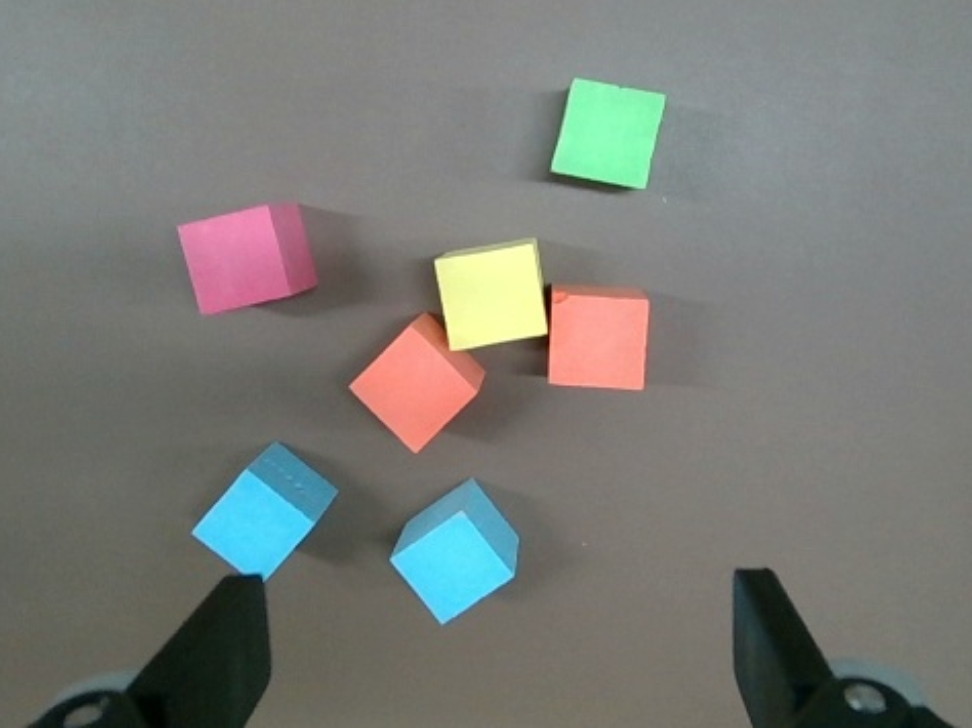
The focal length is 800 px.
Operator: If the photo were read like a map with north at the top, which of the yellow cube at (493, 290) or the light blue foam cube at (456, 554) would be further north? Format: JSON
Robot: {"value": "the yellow cube"}
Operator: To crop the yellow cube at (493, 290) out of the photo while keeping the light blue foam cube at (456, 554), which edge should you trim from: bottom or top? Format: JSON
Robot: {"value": "top"}
